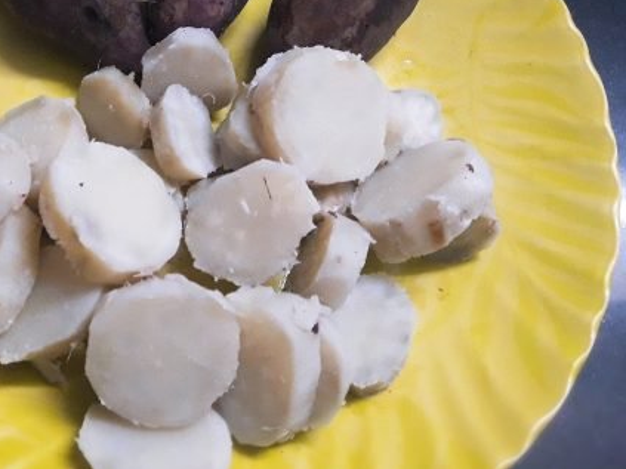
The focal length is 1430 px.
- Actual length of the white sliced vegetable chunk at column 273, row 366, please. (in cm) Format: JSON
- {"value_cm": 4.5}
